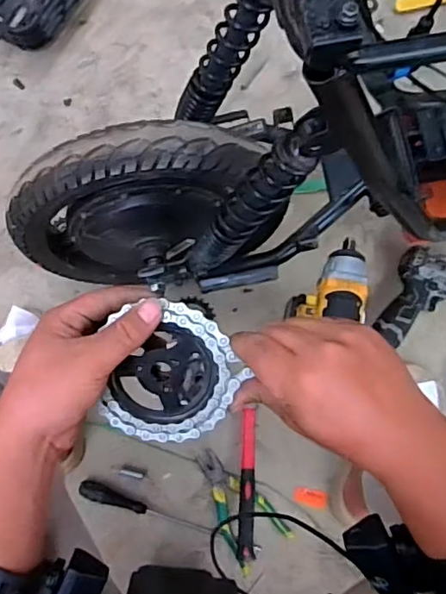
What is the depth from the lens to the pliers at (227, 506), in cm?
90.0
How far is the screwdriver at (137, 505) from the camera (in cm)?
91.3
